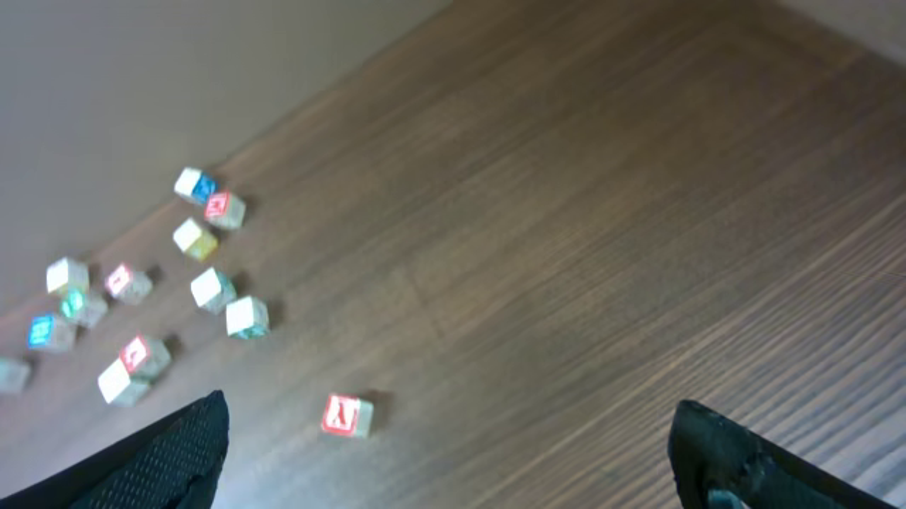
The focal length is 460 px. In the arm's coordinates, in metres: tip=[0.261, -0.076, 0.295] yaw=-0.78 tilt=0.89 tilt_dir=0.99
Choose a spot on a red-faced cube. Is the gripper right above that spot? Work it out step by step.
Red-faced cube: pixel (350, 410)
Going straight down, the gripper lands at: (541, 458)
Offset right in the picture: about -0.155 m
Offset up in the picture: about 0.036 m
Picture right, in the arm's axes = (cos(yaw), sin(yaw)) = (cos(-0.78), sin(-0.78)) = (0.711, -0.703)
Picture up, in the arm's axes = (-sin(yaw), cos(yaw)) = (0.703, 0.711)
Move = offset right * picture right + offset up * picture up = -0.155 * (0.711, -0.703) + 0.036 * (0.703, 0.711) = (-0.085, 0.135) m
Target = tip + move = (0.261, -0.076) + (-0.085, 0.135) = (0.176, 0.059) m
Length of the move = sqrt((-0.085)^2 + 0.135^2) = 0.160 m
Lined up (within 0.02 m)? 0.160 >= 0.02, so no
